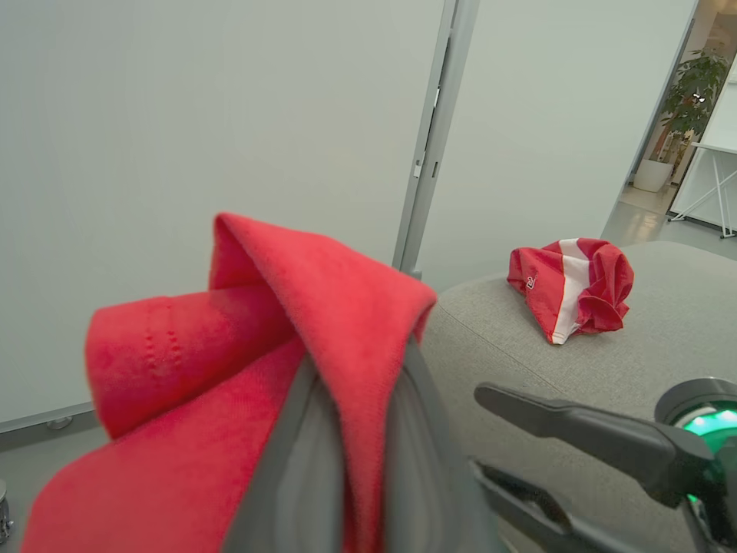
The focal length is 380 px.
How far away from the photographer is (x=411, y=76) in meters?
0.681

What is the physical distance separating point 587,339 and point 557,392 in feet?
0.336

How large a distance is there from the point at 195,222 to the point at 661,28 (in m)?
1.418

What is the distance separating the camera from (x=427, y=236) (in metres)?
0.900

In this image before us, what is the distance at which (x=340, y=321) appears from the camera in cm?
7.7

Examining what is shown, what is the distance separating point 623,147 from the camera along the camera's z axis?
4.150 ft

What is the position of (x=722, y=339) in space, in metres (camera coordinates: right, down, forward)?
(0.506, 0.091, 0.538)

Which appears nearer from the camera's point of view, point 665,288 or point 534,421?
point 534,421

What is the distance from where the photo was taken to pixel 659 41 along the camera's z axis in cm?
111.1

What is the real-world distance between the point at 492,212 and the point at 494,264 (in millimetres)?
184

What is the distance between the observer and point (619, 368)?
461 mm

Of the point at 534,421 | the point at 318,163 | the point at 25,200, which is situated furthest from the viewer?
the point at 318,163

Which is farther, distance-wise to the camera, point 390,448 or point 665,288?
point 665,288

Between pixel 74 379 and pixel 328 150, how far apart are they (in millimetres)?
558

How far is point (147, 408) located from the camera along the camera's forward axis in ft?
0.277

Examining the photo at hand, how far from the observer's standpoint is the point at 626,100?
114.6 cm

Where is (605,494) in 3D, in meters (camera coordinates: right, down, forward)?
(0.243, 0.224, 0.391)

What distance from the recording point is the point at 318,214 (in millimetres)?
697

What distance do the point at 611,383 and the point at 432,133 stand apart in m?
0.561

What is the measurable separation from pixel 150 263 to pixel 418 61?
579 millimetres

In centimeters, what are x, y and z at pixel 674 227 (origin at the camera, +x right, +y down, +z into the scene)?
(277.1, -44.2, 341.7)

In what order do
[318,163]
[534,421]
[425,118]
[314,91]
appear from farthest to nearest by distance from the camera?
[425,118]
[318,163]
[314,91]
[534,421]

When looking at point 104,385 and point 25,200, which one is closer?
point 104,385
